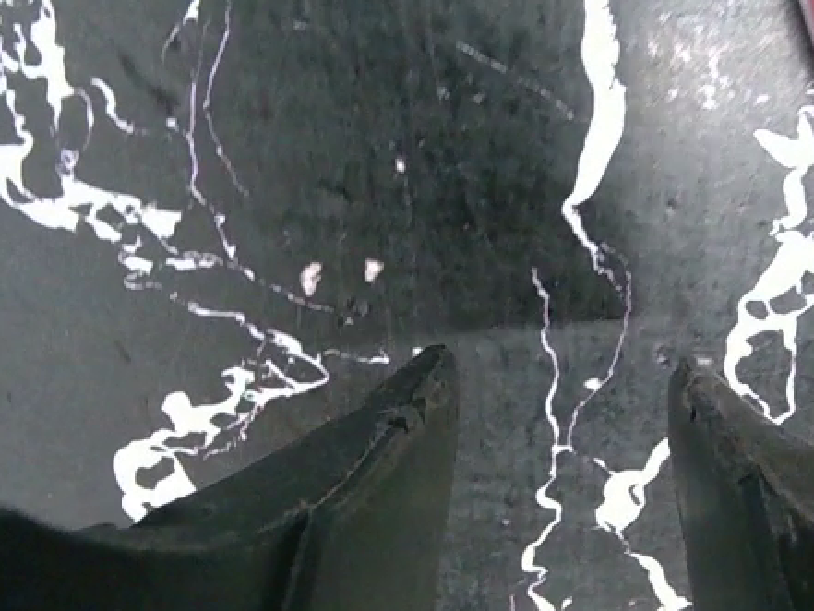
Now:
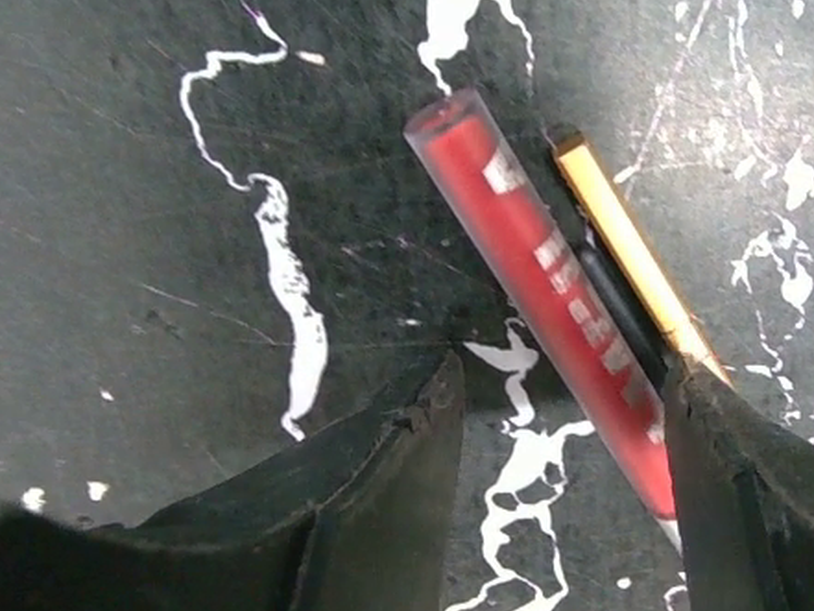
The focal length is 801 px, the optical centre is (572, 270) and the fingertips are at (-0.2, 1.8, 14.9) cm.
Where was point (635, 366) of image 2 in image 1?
out of view
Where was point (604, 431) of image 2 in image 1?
out of view
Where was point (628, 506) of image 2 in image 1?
out of view
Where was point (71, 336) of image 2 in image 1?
[379, 97]
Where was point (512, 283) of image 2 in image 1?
out of view
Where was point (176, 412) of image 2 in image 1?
[463, 189]
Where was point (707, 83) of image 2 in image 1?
out of view
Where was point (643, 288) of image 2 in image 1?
out of view
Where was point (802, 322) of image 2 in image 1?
out of view
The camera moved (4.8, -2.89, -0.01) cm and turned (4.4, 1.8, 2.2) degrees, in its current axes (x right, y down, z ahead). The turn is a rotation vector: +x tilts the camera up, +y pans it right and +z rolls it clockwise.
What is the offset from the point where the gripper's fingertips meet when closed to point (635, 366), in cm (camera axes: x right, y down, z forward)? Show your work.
Match in image 1: out of view, so can't triangulate
Estimated depth ≈ 14.7 cm
Right of the camera = (x - centre x) · depth / focal length = (635 - 572) · 14.7 / 801 = 1.2 cm
Down from the camera = (y - centre y) · depth / focal length = (366 - 270) · 14.7 / 801 = 1.8 cm
Offset = (right, down, depth) - fingertips = (1.2, 1.8, 14.7) - (-0.2, 1.8, 14.9) = (1.4, 0.0, -0.2) cm
Between the fingers? yes
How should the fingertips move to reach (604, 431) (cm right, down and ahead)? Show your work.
Match in image 1: out of view, so can't triangulate
Estimated depth ≈ 14.9 cm
Right of the camera = (x - centre x) · depth / focal length = (604 - 572) · 14.9 / 801 = 0.6 cm
Down from the camera = (y - centre y) · depth / focal length = (431 - 270) · 14.9 / 801 = 3.0 cm
Offset = (right, down, depth) - fingertips = (0.6, 3.0, 14.9) - (-0.2, 1.8, 14.9) = (0.8, 1.2, 0.0) cm
Between the fingers? yes
